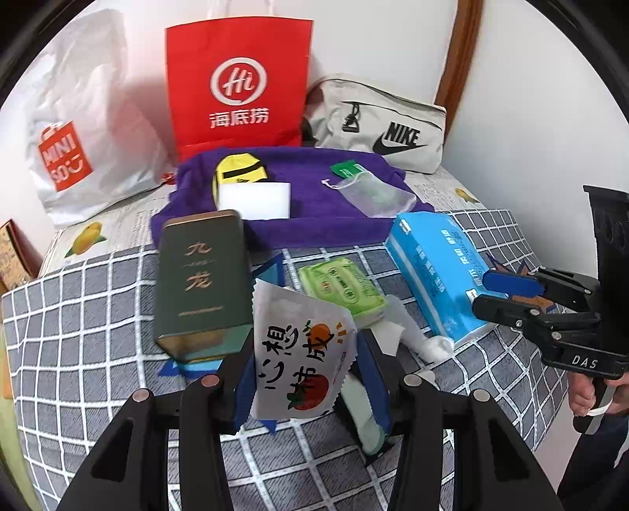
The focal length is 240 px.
Query: What's the z-distance of point (453, 179) from the camera? Roughly is fine. Tell me briefly.
Result: About 51 cm from the camera.
Query: Using depth, how far is point (258, 366) from point (315, 224)? Roughly is fine. Tell me briefly.
Result: Looks like 19 cm.
Query: Range to point (161, 425)? Roughly is fine. Answer in a sentence.
Result: The camera is 6 cm from point (161, 425).
Query: How far away does point (440, 260) sit from the point where this was shot? Roughly is fine. Tell me briefly.
Result: 22 cm from the camera.
